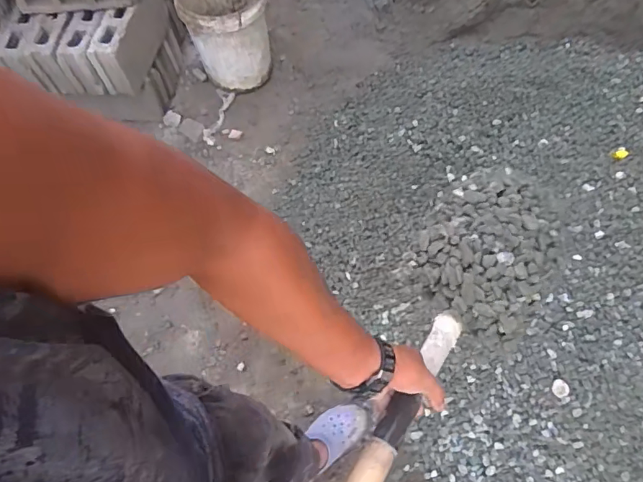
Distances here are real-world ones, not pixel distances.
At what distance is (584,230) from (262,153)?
111.8cm

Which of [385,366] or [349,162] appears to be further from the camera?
[349,162]

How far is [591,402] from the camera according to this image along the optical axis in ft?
3.727

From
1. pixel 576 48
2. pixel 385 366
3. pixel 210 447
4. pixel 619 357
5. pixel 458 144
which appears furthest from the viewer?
pixel 576 48

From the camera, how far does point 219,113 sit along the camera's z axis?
1845 millimetres

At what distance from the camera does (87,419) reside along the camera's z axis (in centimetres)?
23.6

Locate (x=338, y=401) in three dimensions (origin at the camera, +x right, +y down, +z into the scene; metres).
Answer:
(0.054, 0.467, 1.373)

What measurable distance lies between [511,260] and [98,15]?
1482 mm

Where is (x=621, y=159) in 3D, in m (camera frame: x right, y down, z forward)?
(0.944, -0.255, 1.455)

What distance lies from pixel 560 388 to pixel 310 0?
1792 millimetres

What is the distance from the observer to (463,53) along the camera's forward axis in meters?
1.888

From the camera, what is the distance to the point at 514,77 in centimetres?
159.4

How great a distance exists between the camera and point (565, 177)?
1.480m

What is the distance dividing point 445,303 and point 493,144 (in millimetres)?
1058

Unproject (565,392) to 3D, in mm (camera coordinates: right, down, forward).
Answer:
(614, 382, 1150)

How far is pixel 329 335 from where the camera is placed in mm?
464

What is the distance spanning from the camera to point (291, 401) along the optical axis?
1.404 m

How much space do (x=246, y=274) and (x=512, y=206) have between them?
1.472 ft

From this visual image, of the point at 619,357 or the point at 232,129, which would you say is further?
the point at 232,129

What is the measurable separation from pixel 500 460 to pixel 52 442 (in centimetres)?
127.3

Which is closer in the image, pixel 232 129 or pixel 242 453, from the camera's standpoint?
pixel 242 453

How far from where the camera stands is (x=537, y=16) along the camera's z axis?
5.989 ft

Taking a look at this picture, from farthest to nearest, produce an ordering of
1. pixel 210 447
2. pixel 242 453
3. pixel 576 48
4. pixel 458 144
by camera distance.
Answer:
pixel 576 48
pixel 458 144
pixel 242 453
pixel 210 447
